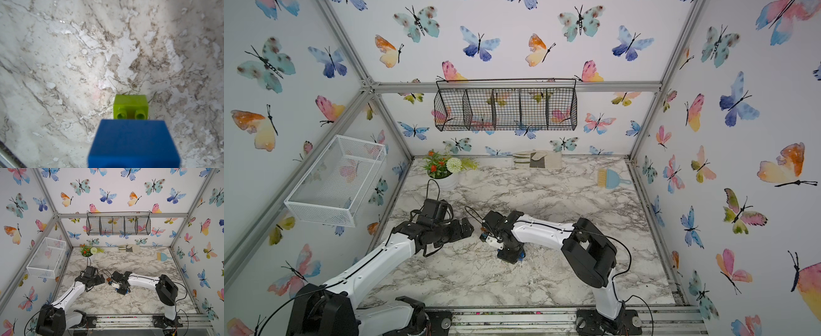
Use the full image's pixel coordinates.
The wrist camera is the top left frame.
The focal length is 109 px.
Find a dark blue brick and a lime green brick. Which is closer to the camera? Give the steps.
Dark blue brick: pixel (133, 149), depth ~ 5.7 cm
Lime green brick: pixel (130, 104), depth ~ 9.6 cm
Depths: 5.7 < 9.6
Closer: dark blue brick
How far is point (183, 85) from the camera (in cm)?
10.9
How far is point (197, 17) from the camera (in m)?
0.089
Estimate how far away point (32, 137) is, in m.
0.132
